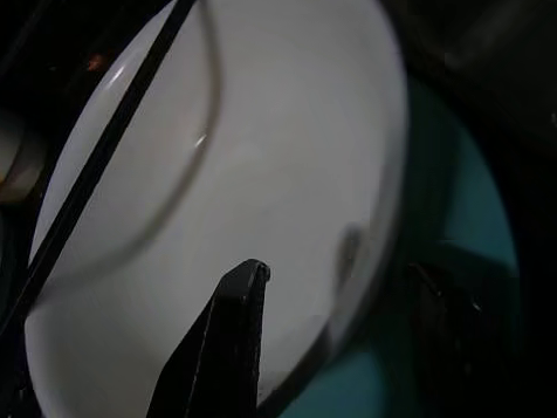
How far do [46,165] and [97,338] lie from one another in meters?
0.25

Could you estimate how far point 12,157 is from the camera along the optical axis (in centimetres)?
35.9

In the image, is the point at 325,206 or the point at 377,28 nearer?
the point at 377,28

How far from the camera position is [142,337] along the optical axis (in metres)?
0.17

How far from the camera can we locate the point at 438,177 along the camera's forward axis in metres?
0.12

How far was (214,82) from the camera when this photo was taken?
189 mm

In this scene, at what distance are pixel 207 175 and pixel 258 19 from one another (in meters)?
0.07

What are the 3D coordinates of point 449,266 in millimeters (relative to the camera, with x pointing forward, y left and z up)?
(112, -41, -14)

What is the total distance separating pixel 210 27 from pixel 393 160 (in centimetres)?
11.3

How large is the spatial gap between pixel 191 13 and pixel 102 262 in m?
0.10

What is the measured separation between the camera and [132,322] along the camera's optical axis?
177 millimetres

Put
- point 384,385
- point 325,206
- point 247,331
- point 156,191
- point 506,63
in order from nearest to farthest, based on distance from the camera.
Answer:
point 247,331 → point 384,385 → point 325,206 → point 156,191 → point 506,63

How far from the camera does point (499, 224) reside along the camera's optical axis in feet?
0.36

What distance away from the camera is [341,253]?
14.5 centimetres

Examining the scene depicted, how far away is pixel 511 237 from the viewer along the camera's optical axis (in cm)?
10.7

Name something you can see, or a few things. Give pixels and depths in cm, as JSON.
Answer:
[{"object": "white bowl", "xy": [213, 173], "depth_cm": 19.9}]

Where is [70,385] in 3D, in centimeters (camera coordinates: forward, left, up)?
(15.1, 6.6, -5.6)

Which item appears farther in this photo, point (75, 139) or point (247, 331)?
point (75, 139)
